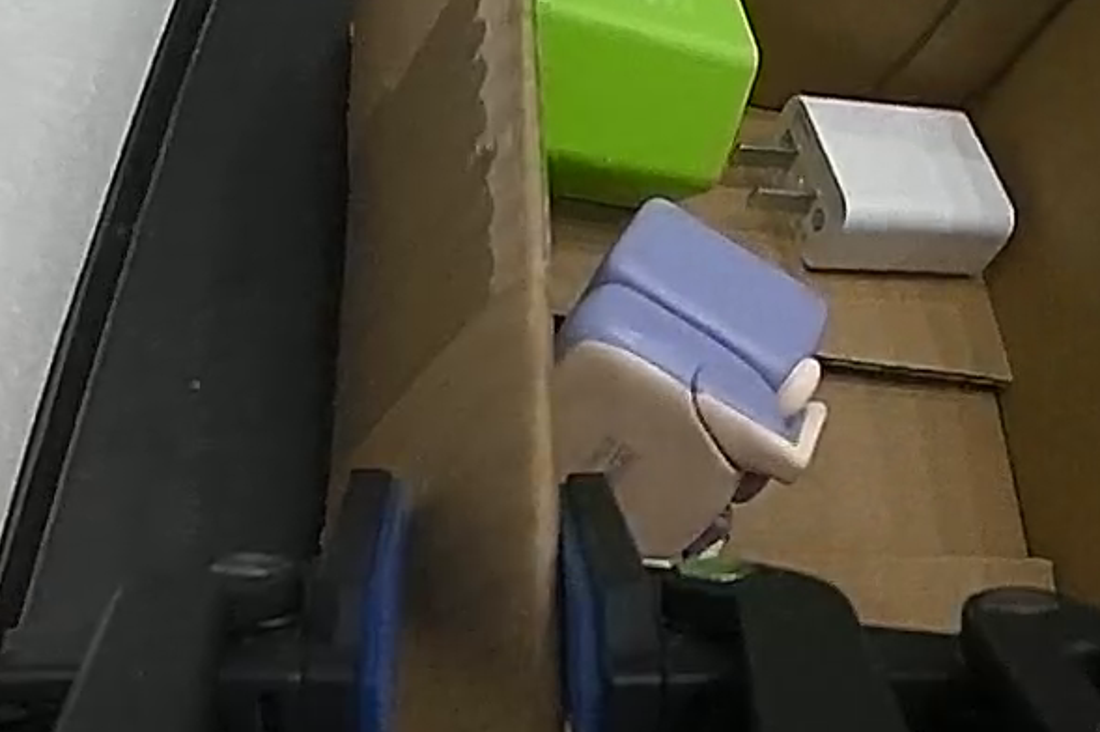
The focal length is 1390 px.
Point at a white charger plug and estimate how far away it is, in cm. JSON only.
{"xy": [897, 187], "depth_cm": 28.0}
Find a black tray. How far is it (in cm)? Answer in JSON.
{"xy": [182, 432], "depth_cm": 23.6}
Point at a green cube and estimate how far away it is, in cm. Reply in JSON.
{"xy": [648, 53], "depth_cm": 23.9}
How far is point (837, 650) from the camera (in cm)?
8.9
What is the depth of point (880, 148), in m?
0.28
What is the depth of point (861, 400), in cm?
27.6
